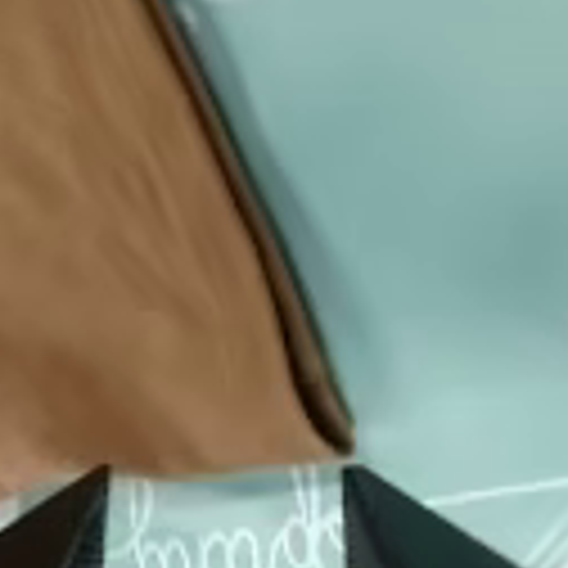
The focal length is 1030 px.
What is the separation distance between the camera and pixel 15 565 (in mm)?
142

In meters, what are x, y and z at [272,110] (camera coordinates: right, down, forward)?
(-0.002, -0.036, 0.215)

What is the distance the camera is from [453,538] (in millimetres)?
160

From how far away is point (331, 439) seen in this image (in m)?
0.240

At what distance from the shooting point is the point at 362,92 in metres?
0.201

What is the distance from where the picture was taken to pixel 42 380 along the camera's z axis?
11.95 inches

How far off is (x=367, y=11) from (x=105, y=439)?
155 mm

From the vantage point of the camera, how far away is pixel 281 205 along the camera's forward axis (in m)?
0.223

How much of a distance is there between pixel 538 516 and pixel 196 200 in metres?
0.100

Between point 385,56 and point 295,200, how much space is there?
0.129 ft

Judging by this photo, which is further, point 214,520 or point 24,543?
point 214,520

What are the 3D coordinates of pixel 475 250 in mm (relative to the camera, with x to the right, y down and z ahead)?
(36, -6, 198)

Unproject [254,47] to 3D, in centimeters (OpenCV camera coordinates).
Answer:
(-0.6, -4.9, 21.2)

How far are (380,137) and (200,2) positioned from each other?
0.164ft

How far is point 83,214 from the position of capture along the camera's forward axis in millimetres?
262

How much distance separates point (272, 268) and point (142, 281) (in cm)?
4.4

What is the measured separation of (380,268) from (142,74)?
70 millimetres

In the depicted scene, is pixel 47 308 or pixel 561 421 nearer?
pixel 561 421

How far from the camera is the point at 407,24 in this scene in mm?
190

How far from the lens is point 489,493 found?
8.58 inches
